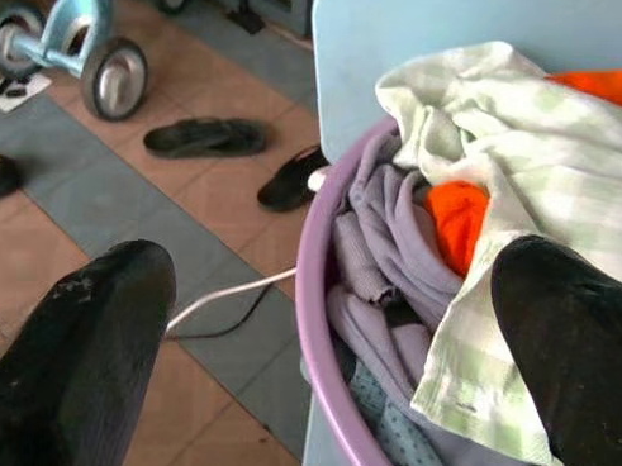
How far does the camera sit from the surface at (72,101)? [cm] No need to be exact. 110 cm
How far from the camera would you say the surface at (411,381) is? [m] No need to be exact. 0.24 m
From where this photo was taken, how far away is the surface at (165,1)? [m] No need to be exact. 1.21 m
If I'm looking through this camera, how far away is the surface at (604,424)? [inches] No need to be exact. 3 in
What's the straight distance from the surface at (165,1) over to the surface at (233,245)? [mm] 656 mm
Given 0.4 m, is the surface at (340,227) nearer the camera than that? Yes
